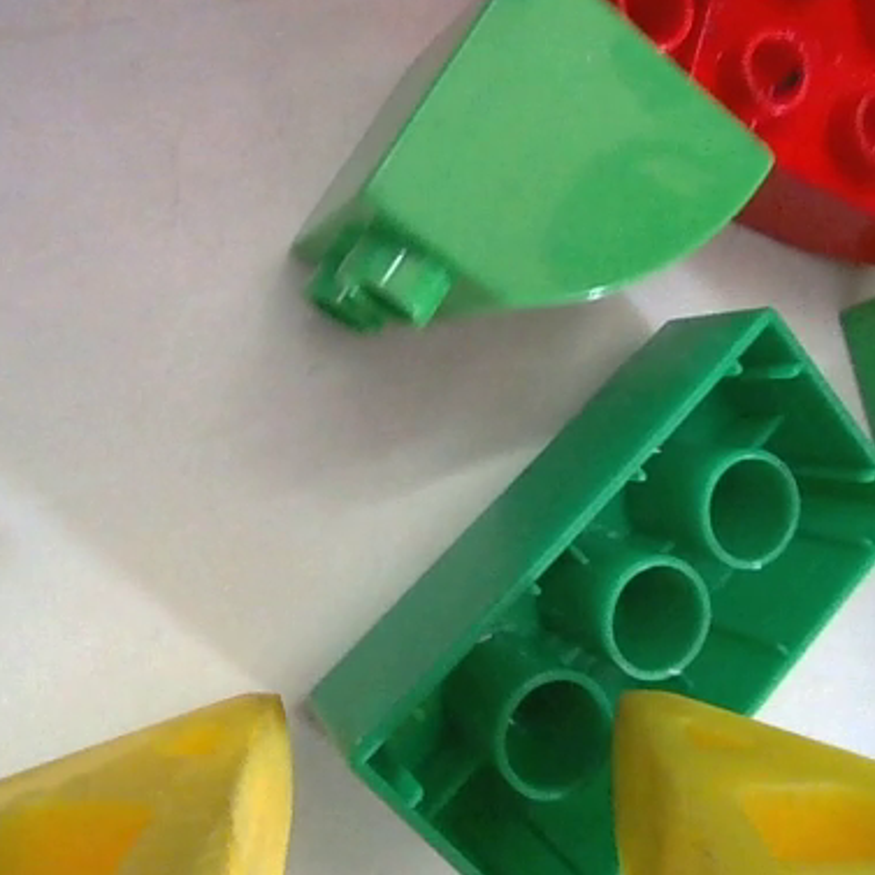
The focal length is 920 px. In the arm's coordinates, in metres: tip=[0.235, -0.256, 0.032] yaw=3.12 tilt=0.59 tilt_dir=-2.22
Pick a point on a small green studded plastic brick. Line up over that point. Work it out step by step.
Small green studded plastic brick: at (544, 163)
Going straight down, the gripper lands at: (450, 739)
Error right in the image ~ 0.004 m
Error up in the image ~ 0.055 m
Image right, in the arm's axes = (cos(yaw), sin(yaw)) = (cos(3.12), sin(3.12)) = (-1.000, 0.022)
Image up, in the arm's axes = (-sin(yaw), cos(yaw)) = (-0.022, -1.000)
Move = error right * image right + error up * image up = 0.004 * (-1.000, 0.022) + 0.055 * (-0.022, -1.000) = (-0.005, -0.055) m
New position = tip + move = (0.235, -0.256) + (-0.005, -0.055) = (0.230, -0.311) m
Length of the move = sqrt((-0.005)**2 + (-0.055)**2) = 0.055 m
Lined up before moving (within 0.02 m)? 0.055 >= 0.02, so no
